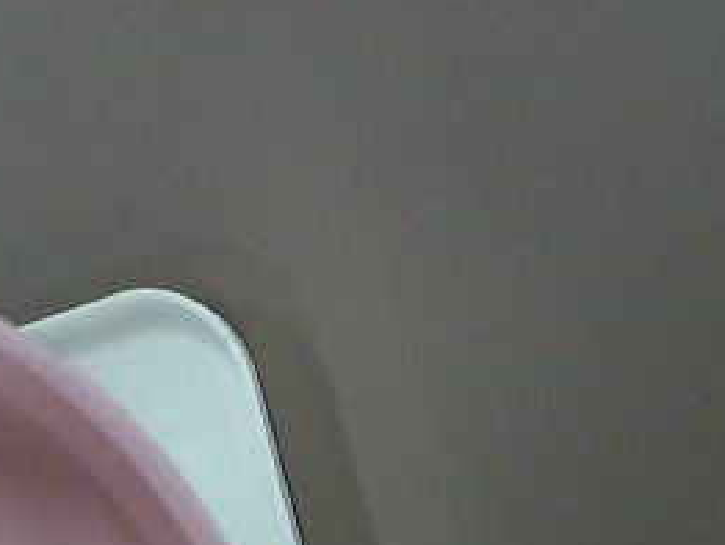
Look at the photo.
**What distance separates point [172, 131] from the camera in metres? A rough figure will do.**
0.38m

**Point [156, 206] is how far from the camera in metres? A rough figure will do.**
0.38m

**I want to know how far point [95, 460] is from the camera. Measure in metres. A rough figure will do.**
0.19m

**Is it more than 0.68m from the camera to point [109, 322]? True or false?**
false

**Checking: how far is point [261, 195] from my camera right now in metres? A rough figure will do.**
0.37m

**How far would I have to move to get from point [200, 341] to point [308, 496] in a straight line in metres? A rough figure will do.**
0.05m

